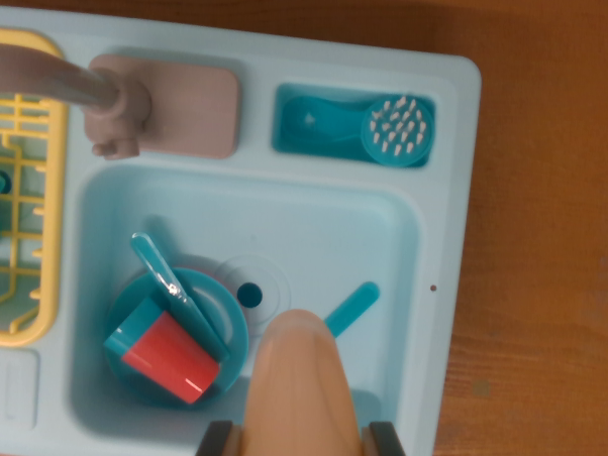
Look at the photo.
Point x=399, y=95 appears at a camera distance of 13.9 in.
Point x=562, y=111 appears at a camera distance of 17.6 in.
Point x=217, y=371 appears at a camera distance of 16.0 in.
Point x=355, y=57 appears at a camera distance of 13.7 in.
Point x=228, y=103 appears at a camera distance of 13.3 in.
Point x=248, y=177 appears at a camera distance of 14.1 in.
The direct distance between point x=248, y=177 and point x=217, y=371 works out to 5.3 in.
